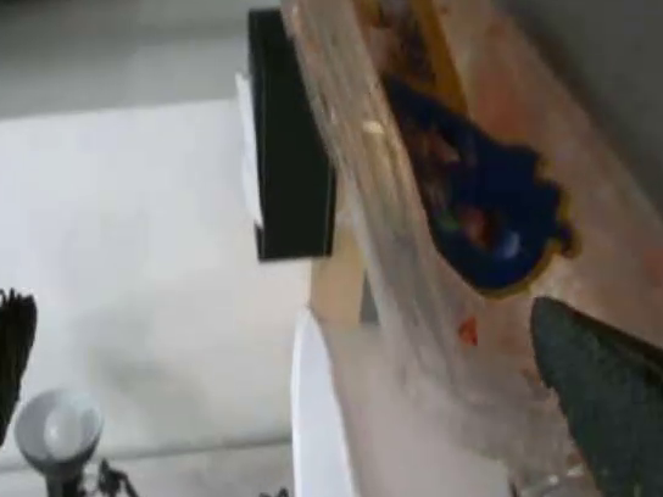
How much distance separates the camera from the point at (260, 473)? From the viewpoint of this photo, the point at (260, 473) is 1138 mm away.
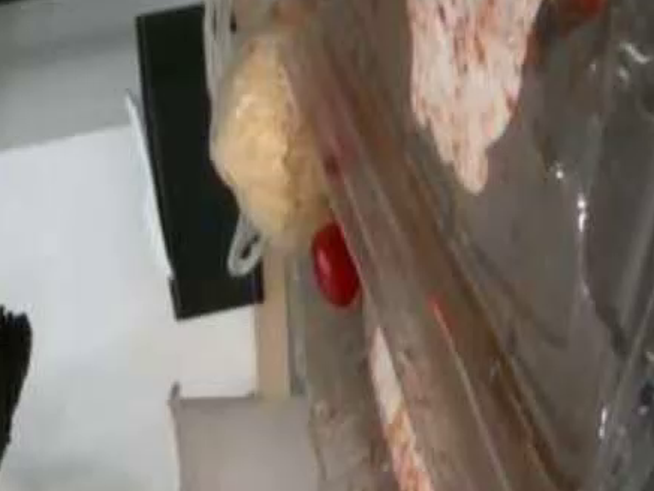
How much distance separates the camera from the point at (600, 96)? From the viewpoint of this photo, the point at (600, 96) is 119 mm away.
